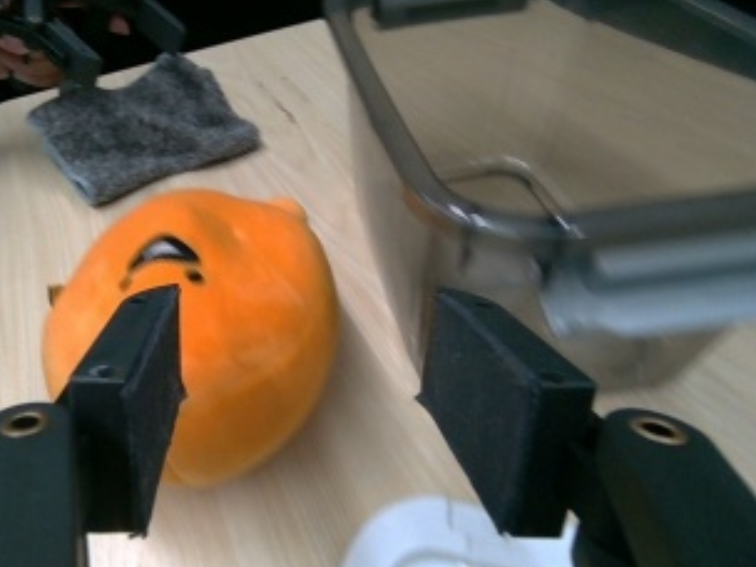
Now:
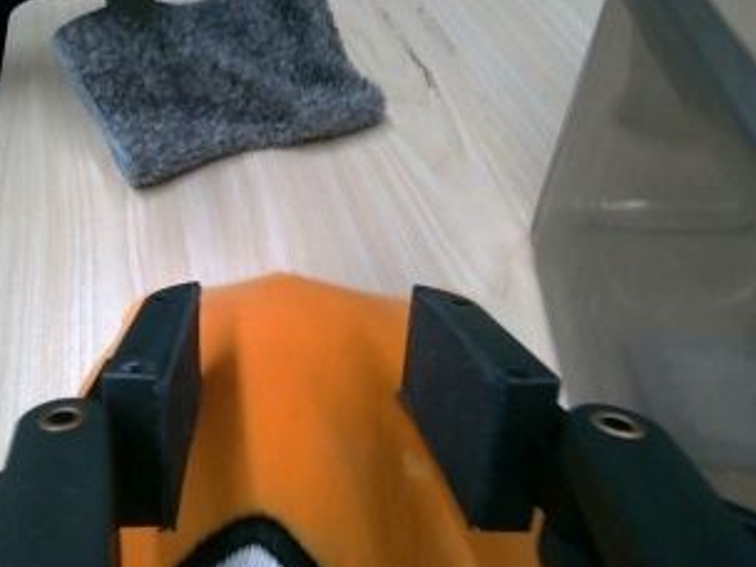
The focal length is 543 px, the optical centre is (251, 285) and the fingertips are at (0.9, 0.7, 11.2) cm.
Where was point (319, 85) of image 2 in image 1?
[213, 127]
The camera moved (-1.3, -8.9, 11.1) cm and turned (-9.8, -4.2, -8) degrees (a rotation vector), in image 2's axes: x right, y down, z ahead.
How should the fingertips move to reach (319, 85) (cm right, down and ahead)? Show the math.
In image 1: (213, 127)
Lens distortion: small
Corrected for the turn = (213, 127) rotated by (9.8, 4.2, 8) degrees = (282, 19)
Parallax in y = 19 - 85 = -66 px
Pixels from centre = 19 - 285 = -266 px
Depth = (focal length × move down - pixels from centre × move ahead) / parallax = (543 × (-8.9) - (-266) × 11.1) / (-66) = (-4832.7 - (-2952.6)) / (-66) = -1880.1 / (-66) = 28.5 cm
Right of the camera = (x - centre x) × depth / focal length = (319 - 251) × 28.5 / 543 = 3.6 cm
Down from the camera = (y - centre y) × depth / focal length = (85 - 285) × 28.5 / 543 = -10.5 cm
Offset = (right, down, depth) - fingertips = (3.6, -10.5, 28.5) - (0.9, 0.7, 11.2) = (2.7, -11.2, 17.3) cm
If I closed now, would that point be between the fingertips? no
